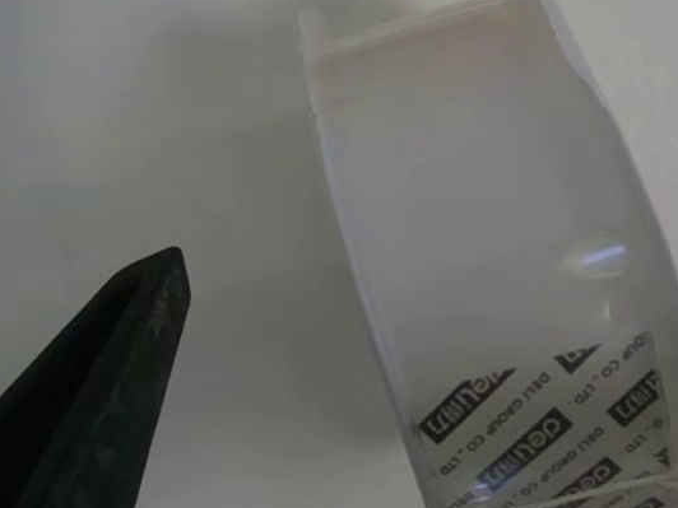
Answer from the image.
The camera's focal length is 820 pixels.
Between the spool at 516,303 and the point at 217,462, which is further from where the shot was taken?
The point at 217,462.
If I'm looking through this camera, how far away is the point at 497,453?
4.0 inches.
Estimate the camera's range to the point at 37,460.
3.4 inches.
